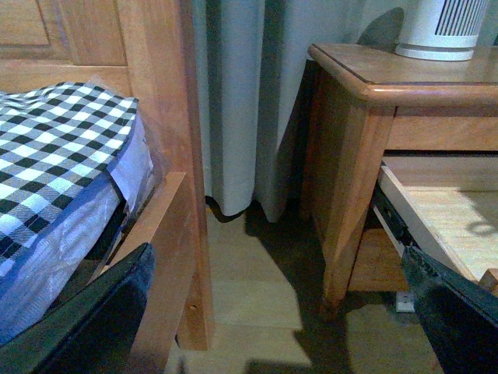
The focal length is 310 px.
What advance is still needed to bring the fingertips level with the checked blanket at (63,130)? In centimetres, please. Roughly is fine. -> roughly 17 centimetres
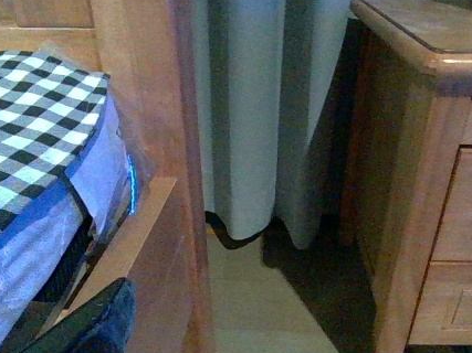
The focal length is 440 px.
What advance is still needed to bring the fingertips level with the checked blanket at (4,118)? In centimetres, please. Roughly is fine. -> roughly 17 centimetres
